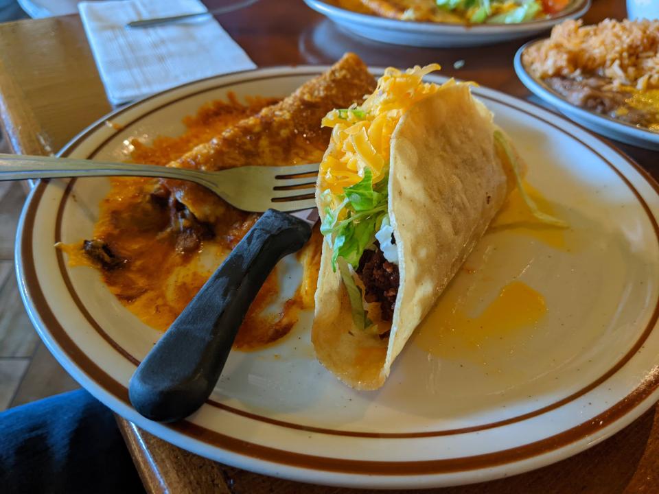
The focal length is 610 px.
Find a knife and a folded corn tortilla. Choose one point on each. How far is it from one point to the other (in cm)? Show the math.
Knife: pixel (213, 321), depth ≈ 21.8 cm
Folded corn tortilla: pixel (423, 228), depth ≈ 25.1 cm
Gap in the image plane ≈ 8.7 cm
Depth gap = 25.1 - 21.8 = 3.3 cm
Total distance = √(gap in the image plane² + depth gap²) = √(8.7² + 3.3²) = 9.3 cm
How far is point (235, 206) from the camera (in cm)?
31.2
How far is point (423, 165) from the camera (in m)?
0.26
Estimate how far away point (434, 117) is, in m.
0.28
